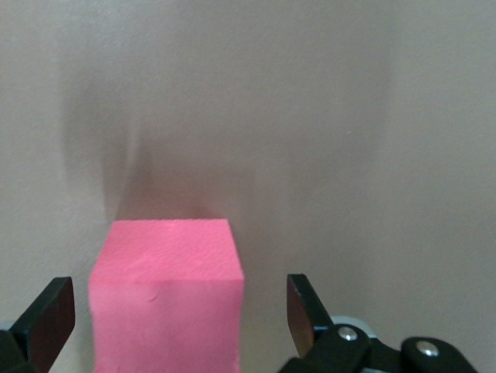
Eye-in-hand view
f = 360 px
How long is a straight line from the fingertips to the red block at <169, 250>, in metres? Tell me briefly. My estimate: 0.020 m.
